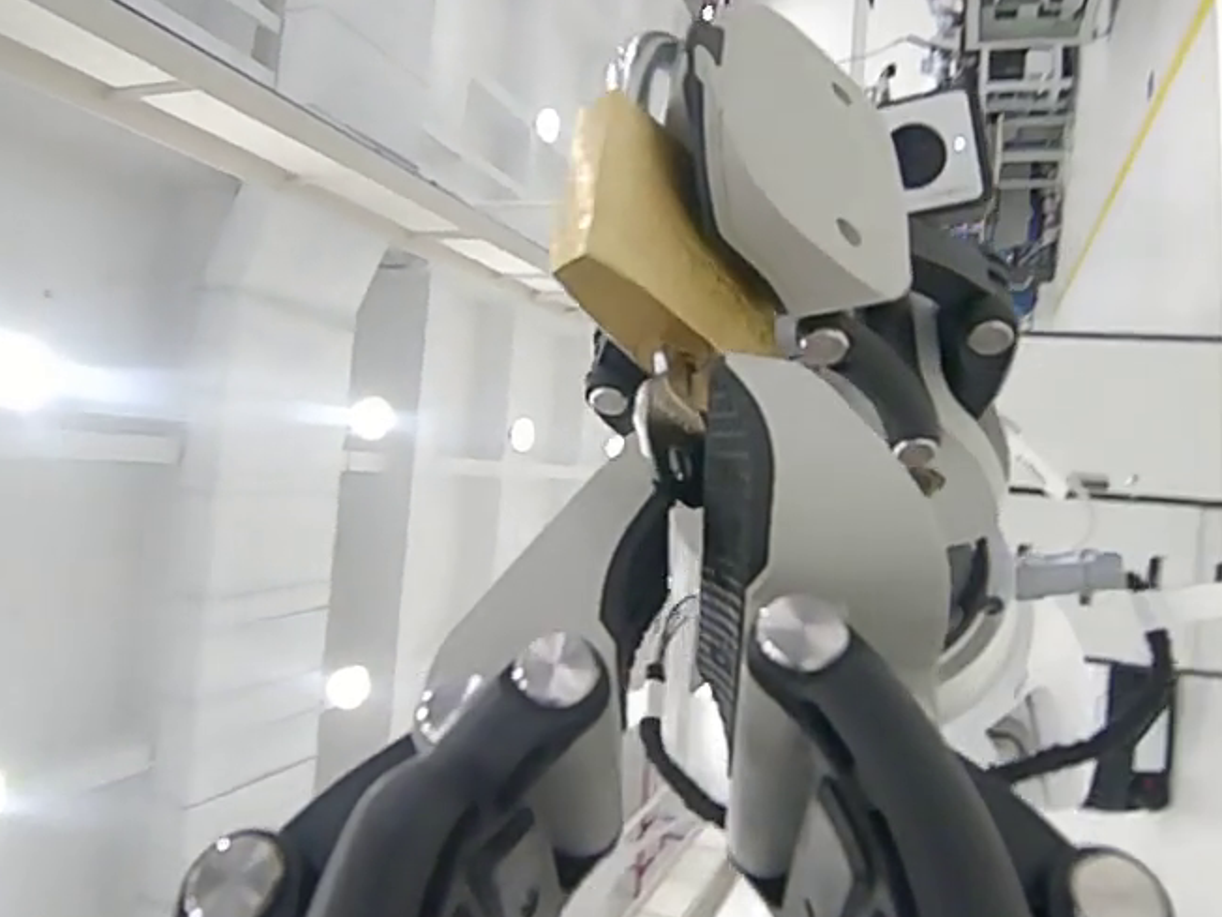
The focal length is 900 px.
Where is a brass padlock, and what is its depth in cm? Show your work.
Position in the image: (638, 237)
Endpoints: (573, 297), (696, 217)
Size in pixels = sqrt((696 - 573)**2 + (297 - 217)**2) = 147 px
True size ~ 2.8 cm
Depth = focal length * true size / size in pixels = 900 * 2.8 / 147 = 17.1 cm
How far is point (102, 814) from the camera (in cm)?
360.2
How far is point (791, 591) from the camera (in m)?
0.113
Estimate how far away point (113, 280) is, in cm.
356.1
